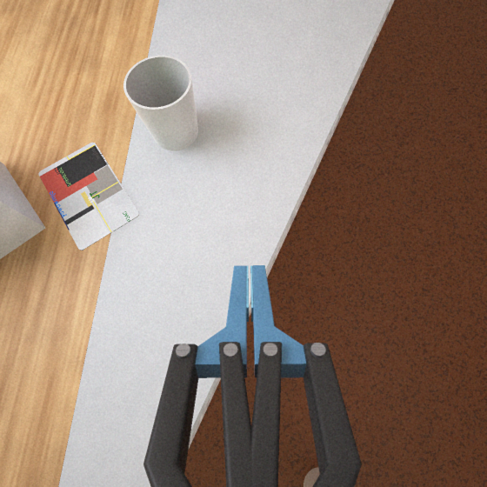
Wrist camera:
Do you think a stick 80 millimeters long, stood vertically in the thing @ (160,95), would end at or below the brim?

no

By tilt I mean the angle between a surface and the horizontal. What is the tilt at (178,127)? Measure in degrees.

roughly 85 degrees

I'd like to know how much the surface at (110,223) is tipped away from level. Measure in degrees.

roughly 0 degrees

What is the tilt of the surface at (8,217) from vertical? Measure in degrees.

roughly 0 degrees

